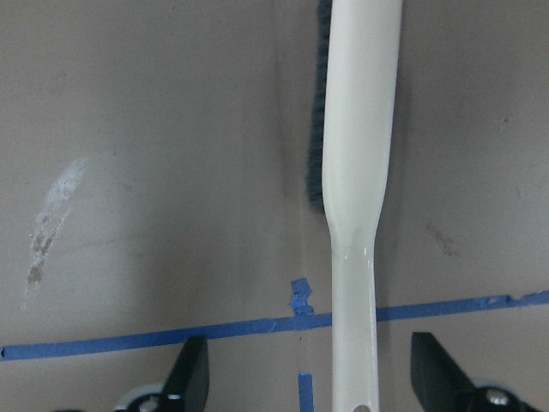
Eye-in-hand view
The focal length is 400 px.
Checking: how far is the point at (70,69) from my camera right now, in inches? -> roughly 10 inches
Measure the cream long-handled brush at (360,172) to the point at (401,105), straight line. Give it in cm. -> roughly 9 centimeters
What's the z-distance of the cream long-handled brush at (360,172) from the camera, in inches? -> roughly 8 inches
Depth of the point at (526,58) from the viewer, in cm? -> roughly 27 centimeters
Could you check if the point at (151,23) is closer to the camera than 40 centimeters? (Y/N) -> Y
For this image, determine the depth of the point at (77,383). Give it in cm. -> roughly 28 centimeters
